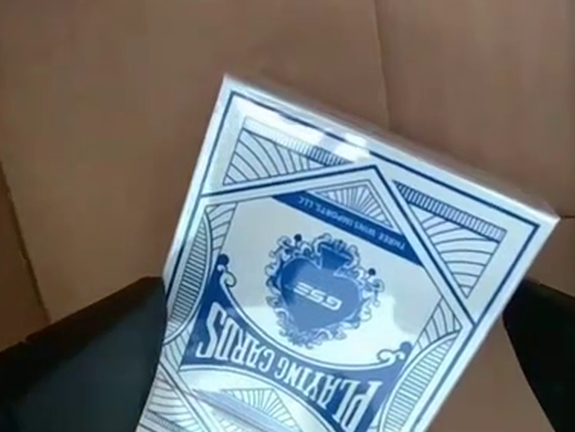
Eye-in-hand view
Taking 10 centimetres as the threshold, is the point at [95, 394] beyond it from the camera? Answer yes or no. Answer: No.
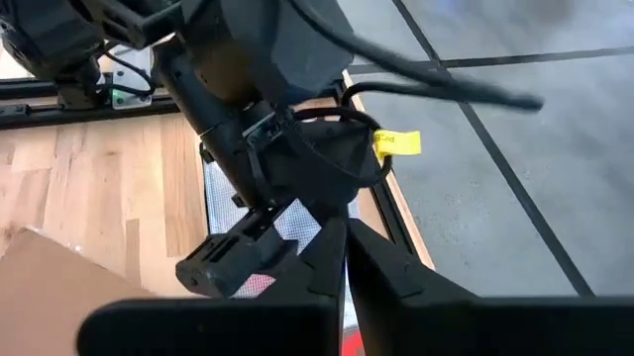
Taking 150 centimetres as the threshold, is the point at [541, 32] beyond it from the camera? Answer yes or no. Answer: Yes.
